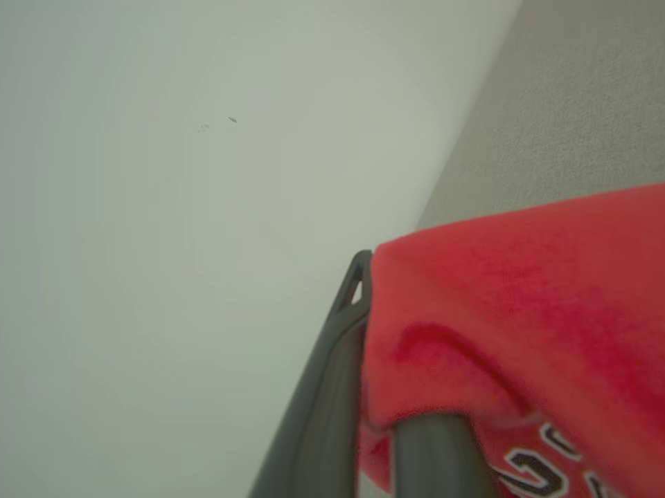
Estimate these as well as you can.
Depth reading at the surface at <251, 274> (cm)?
39.8 cm.
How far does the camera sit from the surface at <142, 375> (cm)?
34.1 cm.
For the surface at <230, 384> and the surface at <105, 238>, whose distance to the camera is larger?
The surface at <230, 384>.
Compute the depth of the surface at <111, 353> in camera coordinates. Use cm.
32.3 cm.
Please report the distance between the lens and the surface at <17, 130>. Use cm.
27.0 cm.
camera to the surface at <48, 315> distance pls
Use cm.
29.3 cm.
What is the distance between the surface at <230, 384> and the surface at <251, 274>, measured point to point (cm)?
12.8 cm.
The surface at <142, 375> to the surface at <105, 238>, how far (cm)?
13.6 cm.
